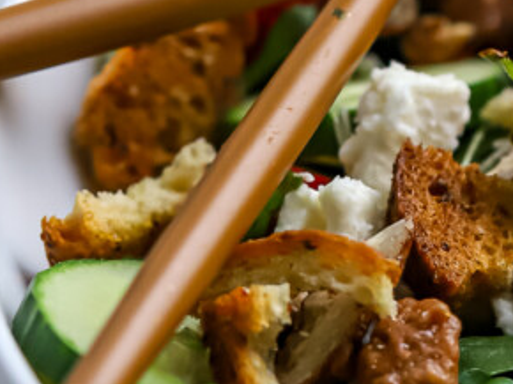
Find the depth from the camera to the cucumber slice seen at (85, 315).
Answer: 14.5 inches.
